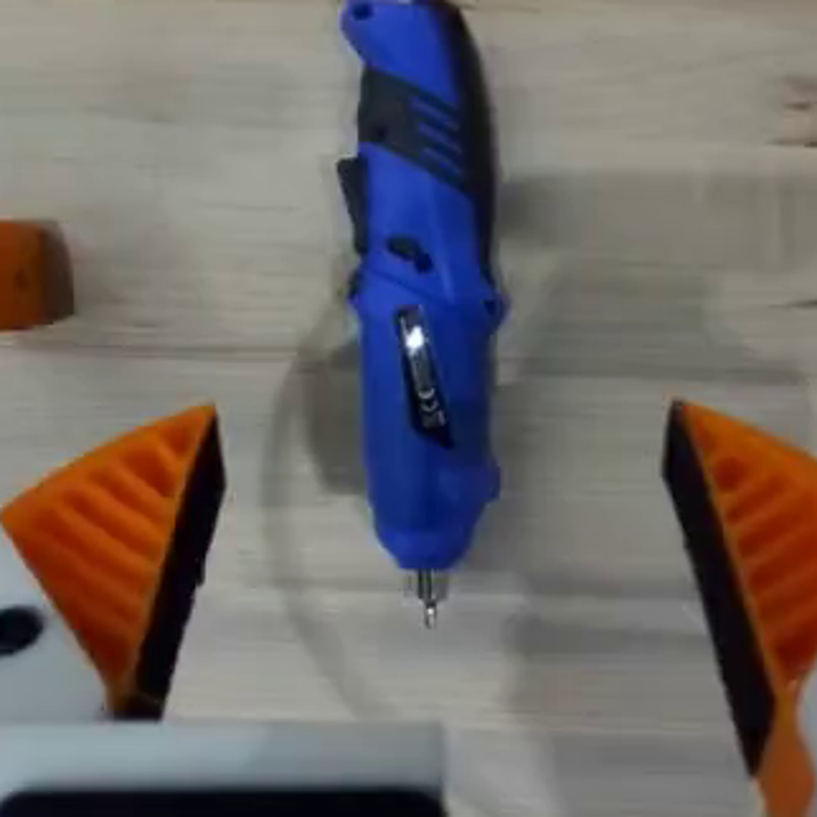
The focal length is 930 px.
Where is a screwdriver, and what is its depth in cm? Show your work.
Pixel: (419, 295)
Edge pixels: (404, 2), (447, 571)
Span in the image = √((447 - 404)² + (571 - 2)²) = 571 px
True span ≈ 19.8 cm
Distance from the camera = focal length × true span / span in the image = 930 × 19.8 / 571 = 32.2 cm
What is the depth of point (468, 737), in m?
0.38
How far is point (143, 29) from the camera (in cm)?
35.0
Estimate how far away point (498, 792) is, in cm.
37.9
